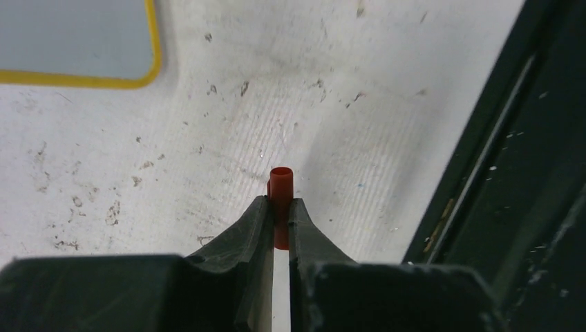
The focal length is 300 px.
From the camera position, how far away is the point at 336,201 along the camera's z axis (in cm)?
22.4

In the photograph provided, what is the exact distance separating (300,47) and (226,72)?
5.6 centimetres

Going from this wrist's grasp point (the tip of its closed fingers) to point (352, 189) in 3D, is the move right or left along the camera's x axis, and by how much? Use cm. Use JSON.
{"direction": "right", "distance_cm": 5.0}

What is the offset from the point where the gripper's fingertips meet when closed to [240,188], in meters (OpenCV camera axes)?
(-0.033, -0.003, 0.079)

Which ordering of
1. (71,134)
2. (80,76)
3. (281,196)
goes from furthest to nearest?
(71,134) → (80,76) → (281,196)

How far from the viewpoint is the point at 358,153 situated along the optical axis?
0.712 ft

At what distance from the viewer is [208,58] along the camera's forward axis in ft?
0.709

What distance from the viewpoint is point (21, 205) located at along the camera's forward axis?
0.811ft

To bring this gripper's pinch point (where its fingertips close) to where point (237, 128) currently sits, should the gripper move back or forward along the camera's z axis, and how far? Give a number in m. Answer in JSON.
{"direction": "forward", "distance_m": 0.072}

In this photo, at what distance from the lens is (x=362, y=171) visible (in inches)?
8.61

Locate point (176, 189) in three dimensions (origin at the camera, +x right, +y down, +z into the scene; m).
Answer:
(-0.090, 0.015, 0.233)

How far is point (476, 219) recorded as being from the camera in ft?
0.713

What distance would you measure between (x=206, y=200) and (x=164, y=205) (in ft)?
0.113

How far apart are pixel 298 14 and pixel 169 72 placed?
0.103 metres

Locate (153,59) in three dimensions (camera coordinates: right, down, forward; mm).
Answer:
(-91, -73, 196)

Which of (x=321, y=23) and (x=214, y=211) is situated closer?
(x=321, y=23)

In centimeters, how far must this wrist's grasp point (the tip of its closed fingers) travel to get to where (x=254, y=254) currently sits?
7.0

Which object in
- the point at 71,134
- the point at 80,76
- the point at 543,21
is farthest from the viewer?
the point at 71,134

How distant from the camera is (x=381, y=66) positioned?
0.207 meters

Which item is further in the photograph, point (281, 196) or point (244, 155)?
point (244, 155)

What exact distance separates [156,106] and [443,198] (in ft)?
0.734

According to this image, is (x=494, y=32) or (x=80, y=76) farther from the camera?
(x=494, y=32)

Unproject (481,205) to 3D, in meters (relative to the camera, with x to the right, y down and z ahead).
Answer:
(0.139, 0.026, 0.216)

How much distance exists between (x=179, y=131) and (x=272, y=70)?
0.084 metres

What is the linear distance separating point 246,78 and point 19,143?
19.4cm

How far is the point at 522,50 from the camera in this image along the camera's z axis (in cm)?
19.8

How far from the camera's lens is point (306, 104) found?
21.5 centimetres
